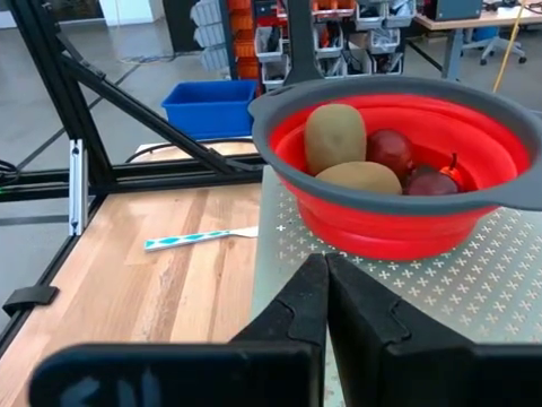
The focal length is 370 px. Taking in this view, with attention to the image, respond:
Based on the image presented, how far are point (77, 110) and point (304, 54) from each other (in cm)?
35.8

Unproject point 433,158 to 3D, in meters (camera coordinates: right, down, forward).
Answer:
(0.148, -0.041, 0.326)

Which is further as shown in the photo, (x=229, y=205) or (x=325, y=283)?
(x=229, y=205)

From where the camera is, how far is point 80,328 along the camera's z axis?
42.7 cm

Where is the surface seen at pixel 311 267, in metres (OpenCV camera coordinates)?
(0.010, 0.016, 0.094)

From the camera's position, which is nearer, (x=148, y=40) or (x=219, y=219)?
(x=219, y=219)

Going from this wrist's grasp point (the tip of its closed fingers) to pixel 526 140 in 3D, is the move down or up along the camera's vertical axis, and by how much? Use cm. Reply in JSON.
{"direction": "up", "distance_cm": 6.3}

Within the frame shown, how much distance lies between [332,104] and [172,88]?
11.705ft

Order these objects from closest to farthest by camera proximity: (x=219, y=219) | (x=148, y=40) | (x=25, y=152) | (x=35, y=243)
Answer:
(x=219, y=219)
(x=35, y=243)
(x=25, y=152)
(x=148, y=40)

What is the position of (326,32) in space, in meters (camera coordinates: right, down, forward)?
(0.315, -0.960, 2.027)

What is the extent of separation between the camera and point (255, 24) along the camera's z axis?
219.0 cm

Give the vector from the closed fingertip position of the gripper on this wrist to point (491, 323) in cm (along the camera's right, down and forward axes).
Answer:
(11.5, 5.2, 9.9)

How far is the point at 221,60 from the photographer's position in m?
2.558

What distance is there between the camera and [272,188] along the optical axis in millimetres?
348

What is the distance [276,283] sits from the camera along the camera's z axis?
0.251 metres

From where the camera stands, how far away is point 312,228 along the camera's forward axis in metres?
0.272

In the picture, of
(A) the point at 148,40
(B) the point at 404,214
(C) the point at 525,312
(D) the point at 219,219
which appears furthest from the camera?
(A) the point at 148,40

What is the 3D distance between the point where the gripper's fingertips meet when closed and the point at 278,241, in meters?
0.179

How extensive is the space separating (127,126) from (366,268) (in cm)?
299.2

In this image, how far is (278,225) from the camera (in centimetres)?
30.2

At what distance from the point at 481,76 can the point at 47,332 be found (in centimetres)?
372.5

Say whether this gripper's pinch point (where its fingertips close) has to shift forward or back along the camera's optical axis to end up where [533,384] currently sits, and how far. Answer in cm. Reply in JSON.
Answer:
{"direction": "back", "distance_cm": 7.5}

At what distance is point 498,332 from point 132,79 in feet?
14.067

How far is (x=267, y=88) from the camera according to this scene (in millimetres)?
2163

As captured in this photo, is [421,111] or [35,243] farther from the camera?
[35,243]

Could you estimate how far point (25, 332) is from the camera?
43.0 cm

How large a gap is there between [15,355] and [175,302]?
0.575 ft
